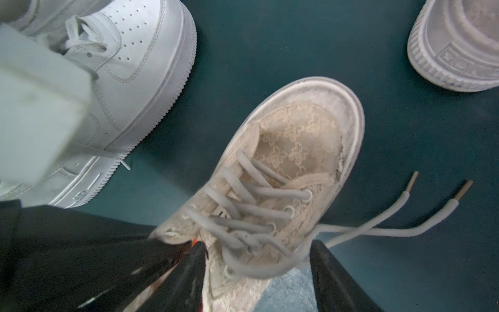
Operator: Where is the beige shoe located at (291, 165) left-right relative to the gripper fingers, and how far (centimeters)?
Robot: 3.3 right
Operator: How far does the hand need to go straight ahead to be even with the beige shoe located at (291, 165) (centimeters)? Leave out the unit.
Robot: 6.1
Operator: tell me up or down in the wrist image to point at the beige shoe located at (291, 165)
Robot: up
